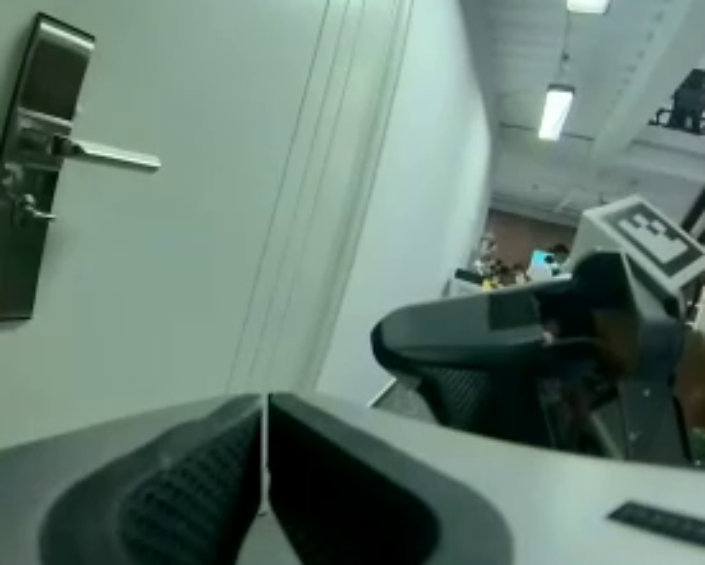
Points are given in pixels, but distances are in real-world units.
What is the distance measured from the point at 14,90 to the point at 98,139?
0.111 metres

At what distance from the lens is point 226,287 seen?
2.117 feet

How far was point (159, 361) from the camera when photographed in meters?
0.563

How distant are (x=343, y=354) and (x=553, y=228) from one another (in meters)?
3.693

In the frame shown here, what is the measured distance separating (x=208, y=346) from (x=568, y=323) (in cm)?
60.0

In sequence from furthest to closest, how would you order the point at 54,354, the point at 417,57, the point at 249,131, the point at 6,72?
the point at 417,57 → the point at 249,131 → the point at 54,354 → the point at 6,72

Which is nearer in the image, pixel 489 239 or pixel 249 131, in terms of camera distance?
pixel 249 131

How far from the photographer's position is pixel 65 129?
0.297 meters

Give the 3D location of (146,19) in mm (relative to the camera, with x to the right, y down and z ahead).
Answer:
(-225, -298, 331)

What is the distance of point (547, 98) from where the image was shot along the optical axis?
2.507 meters

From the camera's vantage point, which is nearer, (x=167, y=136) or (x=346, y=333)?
(x=167, y=136)

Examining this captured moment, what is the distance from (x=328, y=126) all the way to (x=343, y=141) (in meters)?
0.080

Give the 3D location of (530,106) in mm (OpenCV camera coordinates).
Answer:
(1633, -1487, 3173)

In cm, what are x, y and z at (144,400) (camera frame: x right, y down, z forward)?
(-32.3, 20.1, 56.0)

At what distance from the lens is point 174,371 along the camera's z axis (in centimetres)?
60.4

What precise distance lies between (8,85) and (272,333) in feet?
2.247

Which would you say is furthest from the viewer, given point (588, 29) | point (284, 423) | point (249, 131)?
point (588, 29)

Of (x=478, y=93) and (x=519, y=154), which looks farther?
(x=519, y=154)

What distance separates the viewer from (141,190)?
42.4 centimetres

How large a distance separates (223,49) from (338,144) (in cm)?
40.0

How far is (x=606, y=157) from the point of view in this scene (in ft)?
11.805

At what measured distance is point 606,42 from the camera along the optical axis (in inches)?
79.52

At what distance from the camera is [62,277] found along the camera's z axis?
369 mm
